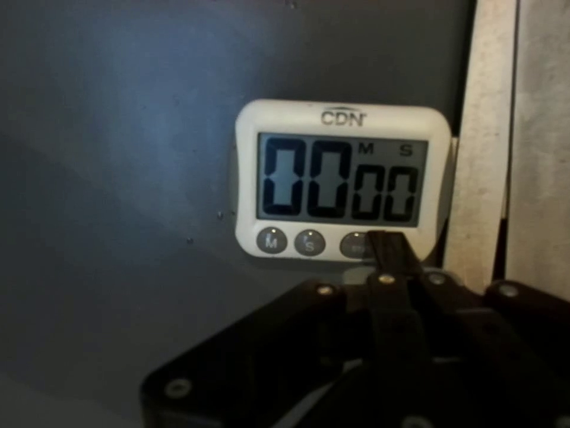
**what is distance of the point at (x=167, y=249) to the camera
Reply in plain English.**
I'd say 20.4 cm.

**how far is the point at (x=113, y=163) from the point at (x=211, y=163) in real life
Reply in plain English.**
approx 4.3 cm

**Could you estimate how far the point at (x=130, y=268) is from the camera? Reply in plain English.**
Somewhere near 20.8 cm.

**Estimate, in the real 3D scene, the distance from the point at (x=79, y=145) to the point at (x=113, y=31). Reply in plain English.**
Around 5.0 cm, point to point.

